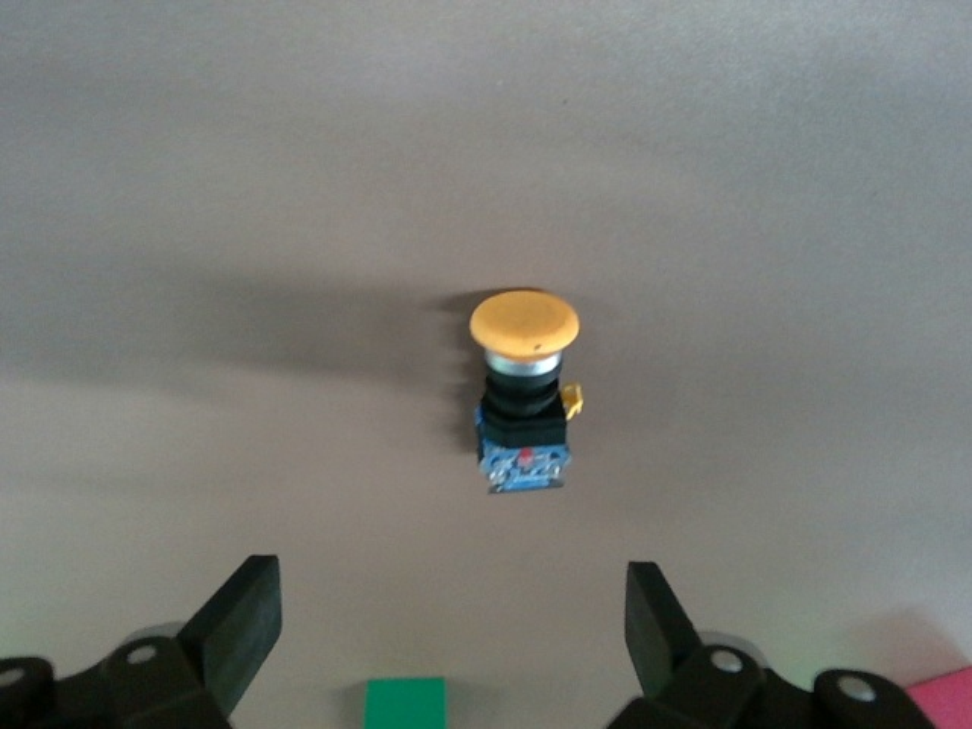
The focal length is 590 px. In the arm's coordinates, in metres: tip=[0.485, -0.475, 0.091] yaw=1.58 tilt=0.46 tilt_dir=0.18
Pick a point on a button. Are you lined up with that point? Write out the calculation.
Button: pixel (524, 388)
Going straight down, the gripper lands at: (445, 395)
Error right in the picture ≈ 0.030 m
Error up in the picture ≈ 0.023 m
Picture right, in the arm's axes = (cos(yaw), sin(yaw)) = (cos(1.58), sin(1.58)) = (-0.009, 1.000)
Picture up, in the arm's axes = (-sin(yaw), cos(yaw)) = (-1.000, -0.009)
Move = error right · picture right + error up · picture up = 0.030 · (-0.009, 1.000) + 0.023 · (-1.000, -0.009) = (-0.023, 0.030) m
Goal = tip + move = (0.485, -0.475) + (-0.023, 0.030) = (0.462, -0.445) m
Distance to move = √((-0.023)² + 0.030²) = 0.038 m
Lined up (within 0.02 m)? 0.038 ≥ 0.02, so no
